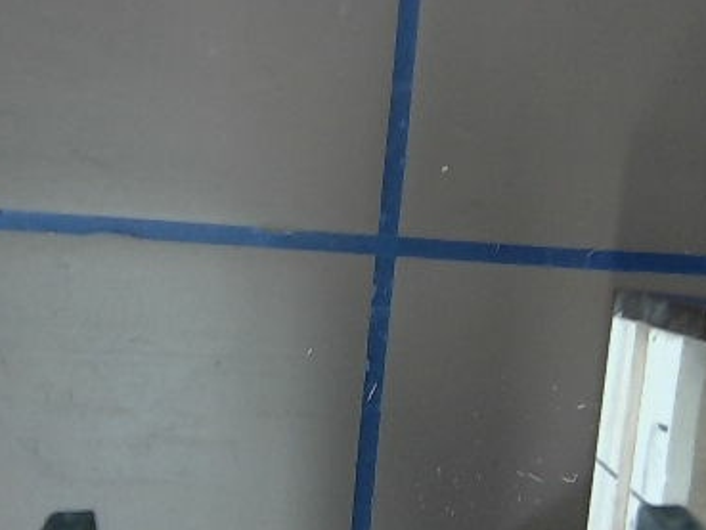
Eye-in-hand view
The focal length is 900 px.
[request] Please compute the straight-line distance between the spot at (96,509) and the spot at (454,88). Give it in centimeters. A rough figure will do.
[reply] ~27 cm
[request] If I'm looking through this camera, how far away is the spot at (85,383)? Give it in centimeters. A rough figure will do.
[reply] About 44 cm from the camera.
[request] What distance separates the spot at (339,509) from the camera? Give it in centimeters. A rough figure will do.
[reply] It's 45 cm away.
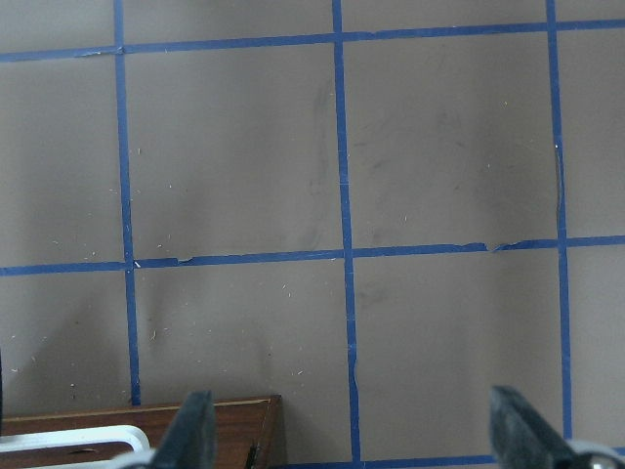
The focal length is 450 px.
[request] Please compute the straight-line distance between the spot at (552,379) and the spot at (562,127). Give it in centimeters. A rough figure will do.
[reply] ~28 cm
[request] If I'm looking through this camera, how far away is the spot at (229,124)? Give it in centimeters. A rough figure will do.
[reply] About 50 cm from the camera.
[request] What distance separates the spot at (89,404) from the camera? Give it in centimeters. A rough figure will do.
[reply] It's 51 cm away.
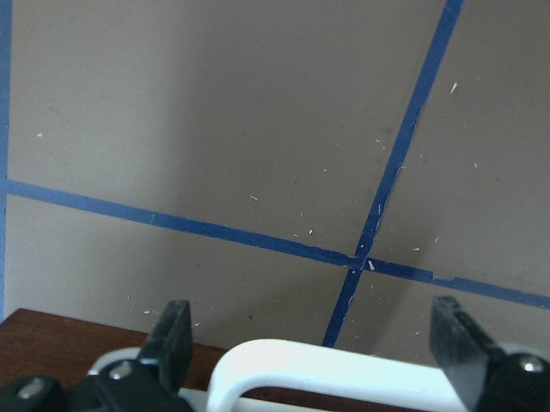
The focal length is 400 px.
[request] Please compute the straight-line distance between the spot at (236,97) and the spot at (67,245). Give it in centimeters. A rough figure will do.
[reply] ~15 cm
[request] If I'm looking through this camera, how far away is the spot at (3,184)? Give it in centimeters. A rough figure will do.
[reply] About 25 cm from the camera.
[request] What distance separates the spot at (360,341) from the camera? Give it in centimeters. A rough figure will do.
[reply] It's 30 cm away.
